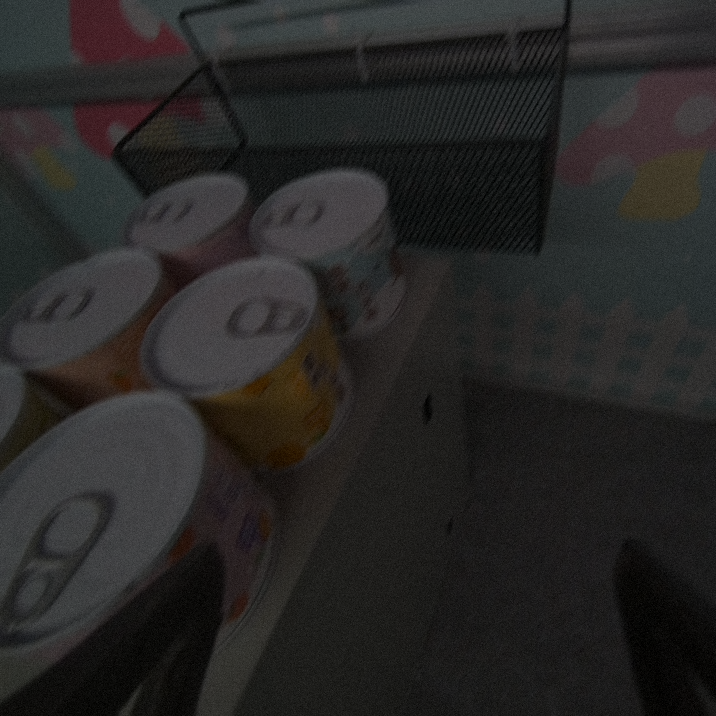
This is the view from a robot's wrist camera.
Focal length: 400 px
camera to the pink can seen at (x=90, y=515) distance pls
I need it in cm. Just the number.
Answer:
12.1
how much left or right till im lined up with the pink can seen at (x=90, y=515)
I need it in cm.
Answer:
9.8 left
